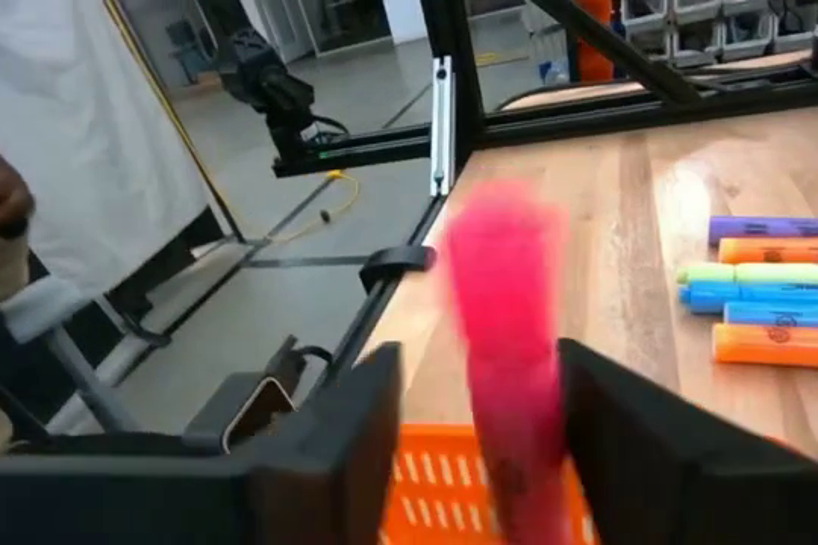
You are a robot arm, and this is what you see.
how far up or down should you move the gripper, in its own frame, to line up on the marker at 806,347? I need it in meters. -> 0.051m down
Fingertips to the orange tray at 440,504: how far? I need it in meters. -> 0.108m
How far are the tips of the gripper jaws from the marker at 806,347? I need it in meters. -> 0.194m
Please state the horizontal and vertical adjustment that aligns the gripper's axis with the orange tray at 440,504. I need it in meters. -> 0.006m to the left, 0.095m down
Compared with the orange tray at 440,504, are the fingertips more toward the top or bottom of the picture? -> top
